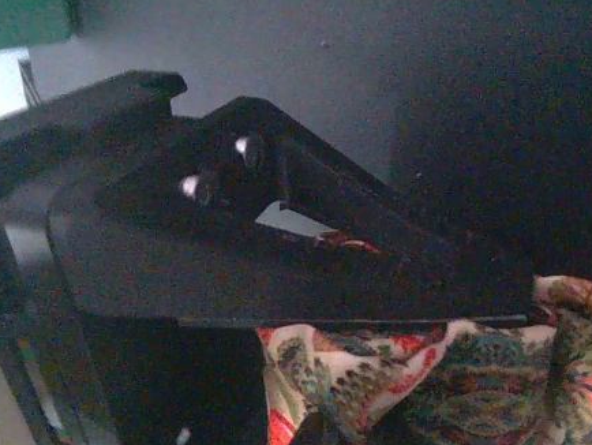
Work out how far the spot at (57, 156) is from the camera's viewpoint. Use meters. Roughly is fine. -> Around 0.10 m.
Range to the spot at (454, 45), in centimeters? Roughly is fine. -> Around 11 cm.
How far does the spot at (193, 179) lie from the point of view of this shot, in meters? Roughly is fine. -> The depth is 0.10 m.
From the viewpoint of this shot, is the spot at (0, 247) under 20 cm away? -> yep
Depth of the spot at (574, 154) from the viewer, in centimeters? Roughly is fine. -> About 9 cm from the camera.
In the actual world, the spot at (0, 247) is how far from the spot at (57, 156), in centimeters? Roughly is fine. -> About 2 cm apart.
